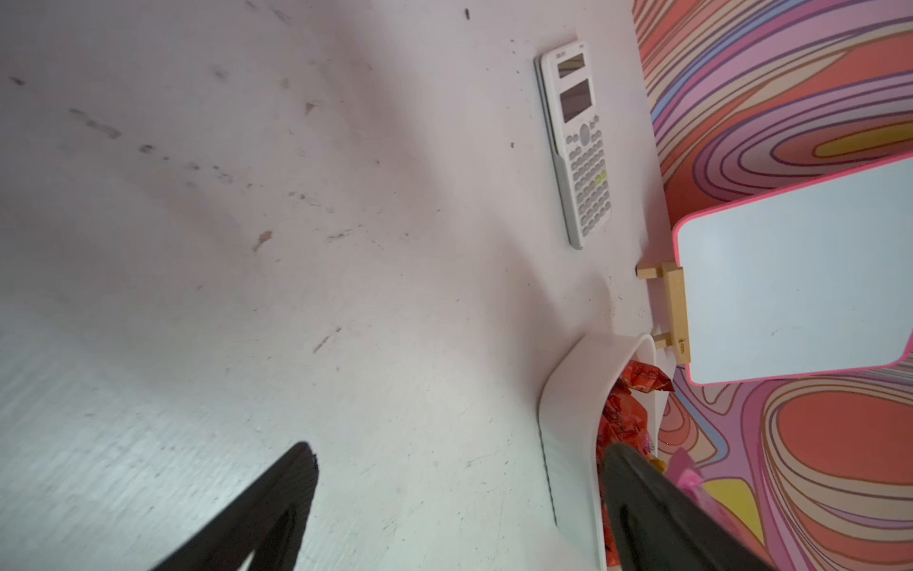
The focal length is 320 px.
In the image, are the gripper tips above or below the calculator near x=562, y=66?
below
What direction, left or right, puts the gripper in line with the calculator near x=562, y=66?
right
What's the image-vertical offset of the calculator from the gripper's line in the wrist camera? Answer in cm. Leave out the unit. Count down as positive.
-11.8
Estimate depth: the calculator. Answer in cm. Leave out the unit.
27.3
